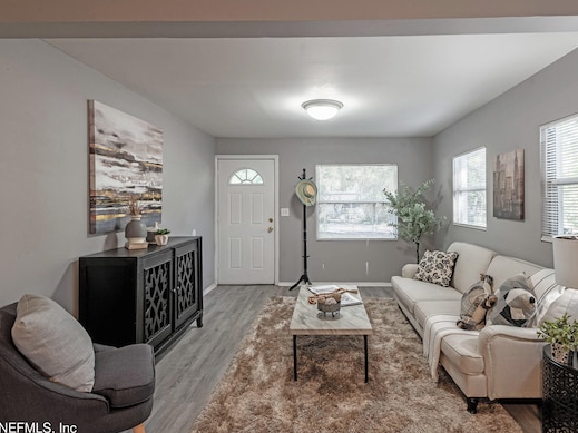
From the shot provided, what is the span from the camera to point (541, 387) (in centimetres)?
189

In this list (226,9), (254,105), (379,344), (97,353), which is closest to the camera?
(226,9)

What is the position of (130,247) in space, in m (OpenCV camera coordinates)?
(-1.34, 0.26, 2.88)

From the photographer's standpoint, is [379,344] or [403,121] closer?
[379,344]

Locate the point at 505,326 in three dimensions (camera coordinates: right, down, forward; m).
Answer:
(1.44, 0.73, 2.09)

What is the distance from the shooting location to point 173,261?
3.14 metres

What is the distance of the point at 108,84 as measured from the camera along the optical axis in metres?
2.93

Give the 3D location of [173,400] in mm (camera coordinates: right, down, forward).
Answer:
(-808, 1293, 2374)

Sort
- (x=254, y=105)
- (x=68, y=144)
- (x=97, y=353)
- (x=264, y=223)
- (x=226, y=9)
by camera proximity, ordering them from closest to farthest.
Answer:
(x=226, y=9) → (x=97, y=353) → (x=68, y=144) → (x=254, y=105) → (x=264, y=223)

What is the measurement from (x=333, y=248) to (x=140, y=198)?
3095 millimetres

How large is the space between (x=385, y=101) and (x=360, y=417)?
291cm

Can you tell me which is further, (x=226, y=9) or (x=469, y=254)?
(x=469, y=254)

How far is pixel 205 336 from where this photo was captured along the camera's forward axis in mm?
3450

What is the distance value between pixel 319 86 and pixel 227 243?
10.9 ft

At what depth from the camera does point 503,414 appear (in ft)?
6.57

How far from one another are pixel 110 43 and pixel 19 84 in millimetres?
599

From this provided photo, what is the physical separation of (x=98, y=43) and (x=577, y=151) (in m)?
3.50

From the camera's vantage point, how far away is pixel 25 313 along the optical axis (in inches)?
66.7

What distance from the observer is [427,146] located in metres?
5.21

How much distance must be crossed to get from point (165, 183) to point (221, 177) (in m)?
1.72

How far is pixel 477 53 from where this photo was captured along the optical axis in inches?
90.0

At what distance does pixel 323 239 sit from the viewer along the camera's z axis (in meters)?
5.40

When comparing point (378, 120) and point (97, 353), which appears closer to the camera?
point (97, 353)
